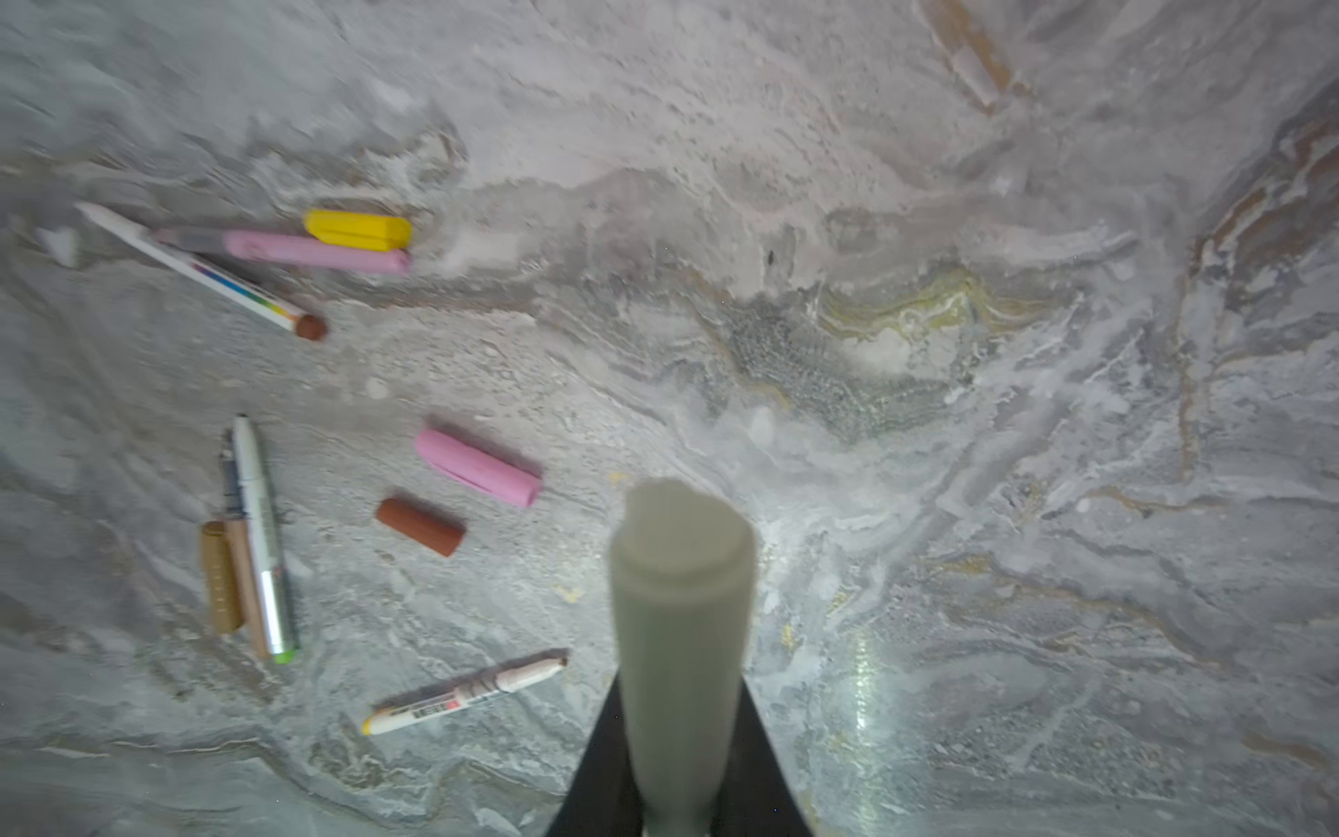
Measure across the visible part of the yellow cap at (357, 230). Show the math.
Physical size ≈ 4.5 cm
Edges: (305, 225), (409, 236)
Apparent size = √((409 − 305)² + (236 − 225)²) = 105 px
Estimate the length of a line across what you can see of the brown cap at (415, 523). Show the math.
Physical size ≈ 4.2 cm
Edges: (380, 505), (457, 545)
Apparent size = √((457 − 380)² + (545 − 505)²) = 87 px
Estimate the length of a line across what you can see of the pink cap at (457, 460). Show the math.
Physical size ≈ 6.0 cm
Edges: (415, 440), (535, 497)
Apparent size = √((535 − 415)² + (497 − 440)²) = 133 px
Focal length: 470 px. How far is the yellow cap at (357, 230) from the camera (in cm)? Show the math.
Distance = focal length × physical size / apparent size = 470 × 4.5 / 105 = 20.1 cm
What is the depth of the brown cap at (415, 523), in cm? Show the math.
Distance = focal length × physical size / apparent size = 470 × 4.2 / 87 = 22.7 cm
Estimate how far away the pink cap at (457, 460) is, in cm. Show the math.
Distance = focal length × physical size / apparent size = 470 × 6.0 / 133 = 21.2 cm
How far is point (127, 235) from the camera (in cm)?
21.4
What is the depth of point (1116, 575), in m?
0.182
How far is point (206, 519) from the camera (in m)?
0.255
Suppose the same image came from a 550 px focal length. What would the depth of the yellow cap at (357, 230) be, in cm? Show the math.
Distance = focal length × physical size / apparent size = 550 × 4.5 / 105 = 23.6 cm
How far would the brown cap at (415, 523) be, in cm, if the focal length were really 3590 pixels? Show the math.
Distance = focal length × physical size / apparent size = 3590 × 4.2 / 87 = 173.3 cm
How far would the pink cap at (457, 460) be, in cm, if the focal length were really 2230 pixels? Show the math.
Distance = focal length × physical size / apparent size = 2230 × 6.0 / 133 = 100.6 cm
